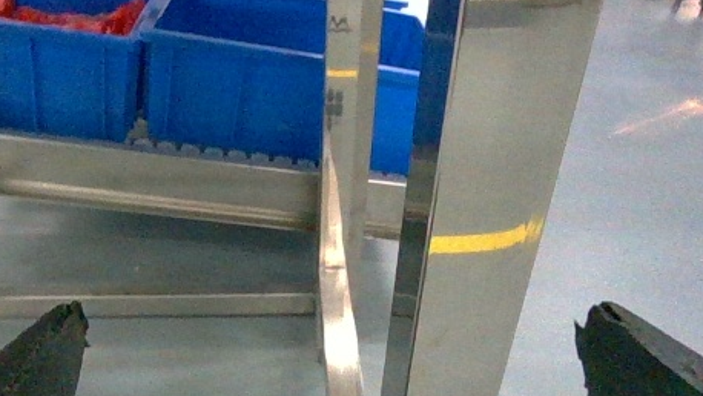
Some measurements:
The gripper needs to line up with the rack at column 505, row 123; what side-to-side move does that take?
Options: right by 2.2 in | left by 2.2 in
right by 2.2 in
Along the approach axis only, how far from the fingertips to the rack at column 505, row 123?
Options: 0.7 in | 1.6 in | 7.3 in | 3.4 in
3.4 in
